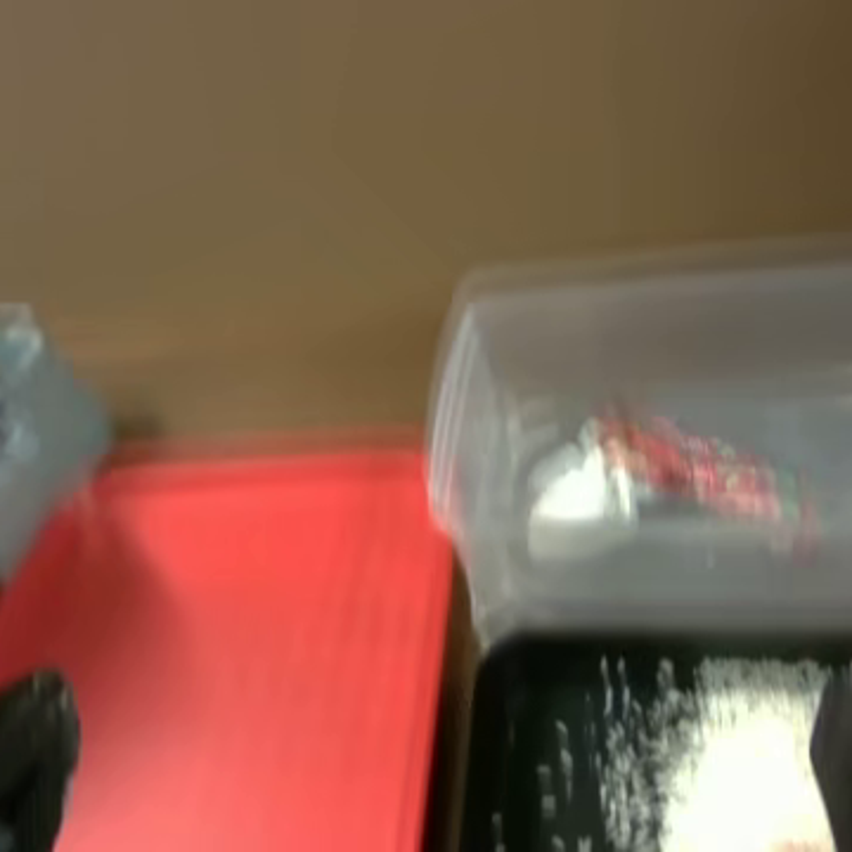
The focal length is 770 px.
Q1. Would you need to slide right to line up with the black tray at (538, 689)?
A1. yep

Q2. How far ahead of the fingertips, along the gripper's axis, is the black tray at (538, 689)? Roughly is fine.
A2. 22 centimetres from the fingertips.

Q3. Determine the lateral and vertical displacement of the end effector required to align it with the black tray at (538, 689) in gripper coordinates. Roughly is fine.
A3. Move 5 centimetres to the right and 21 centimetres down.

